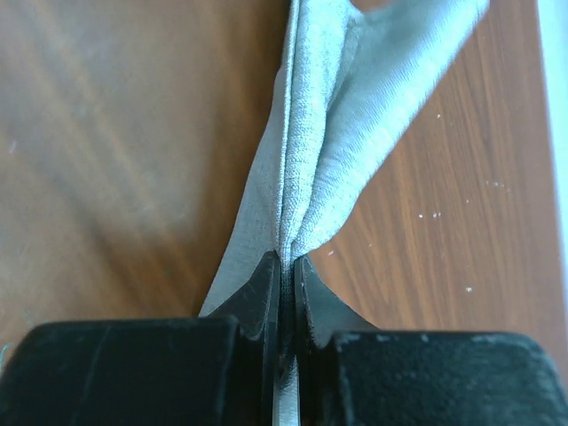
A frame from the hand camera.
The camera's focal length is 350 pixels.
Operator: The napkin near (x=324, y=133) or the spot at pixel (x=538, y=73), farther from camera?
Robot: The spot at pixel (x=538, y=73) is more distant.
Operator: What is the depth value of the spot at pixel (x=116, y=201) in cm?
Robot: About 16.3 cm from the camera.
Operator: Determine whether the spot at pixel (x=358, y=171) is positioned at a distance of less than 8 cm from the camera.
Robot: no
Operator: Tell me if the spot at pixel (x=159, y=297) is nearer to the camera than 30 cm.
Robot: yes
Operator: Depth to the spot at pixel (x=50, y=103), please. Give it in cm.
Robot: I'd say 14.6 cm.
